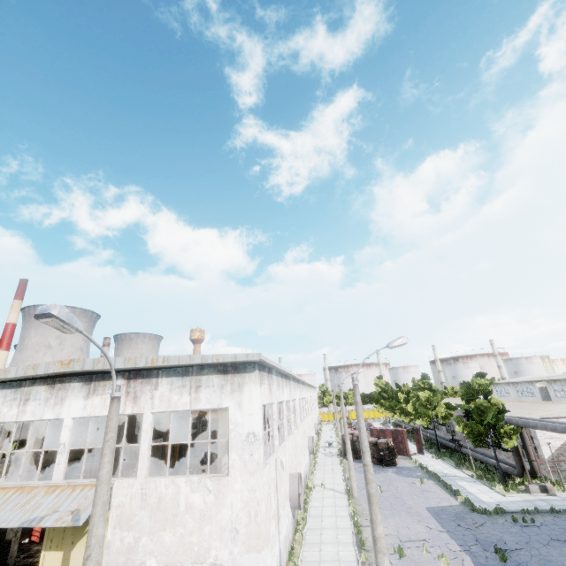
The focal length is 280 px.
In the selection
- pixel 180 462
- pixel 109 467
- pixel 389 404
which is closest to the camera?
pixel 109 467

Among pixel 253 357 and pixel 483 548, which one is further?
pixel 483 548

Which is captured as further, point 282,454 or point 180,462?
point 180,462

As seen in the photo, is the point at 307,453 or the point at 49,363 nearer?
the point at 49,363

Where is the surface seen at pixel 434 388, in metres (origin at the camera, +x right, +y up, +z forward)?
(20.83, -14.52, 38.88)

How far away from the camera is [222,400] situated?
505 inches

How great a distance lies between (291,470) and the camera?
19.9 metres

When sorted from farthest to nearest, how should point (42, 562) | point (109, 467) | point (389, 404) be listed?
point (389, 404) → point (42, 562) → point (109, 467)

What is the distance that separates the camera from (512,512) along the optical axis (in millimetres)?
19172

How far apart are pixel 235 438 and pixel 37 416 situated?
10.1 metres

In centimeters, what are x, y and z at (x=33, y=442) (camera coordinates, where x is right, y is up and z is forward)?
(-1564, -999, 1772)

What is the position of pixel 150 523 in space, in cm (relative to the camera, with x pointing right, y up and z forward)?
(-537, -979, 1150)

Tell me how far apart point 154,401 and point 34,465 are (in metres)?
11.8

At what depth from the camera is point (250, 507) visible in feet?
36.8

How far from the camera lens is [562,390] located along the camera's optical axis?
52.1 m

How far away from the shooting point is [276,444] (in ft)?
52.7

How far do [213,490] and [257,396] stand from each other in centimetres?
395

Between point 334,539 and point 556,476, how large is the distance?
21.4 m

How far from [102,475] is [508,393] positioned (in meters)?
89.3

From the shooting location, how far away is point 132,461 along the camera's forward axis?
30250 mm

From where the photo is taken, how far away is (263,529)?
36.9 ft

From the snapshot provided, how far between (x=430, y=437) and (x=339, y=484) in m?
23.6

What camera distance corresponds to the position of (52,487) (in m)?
12.4
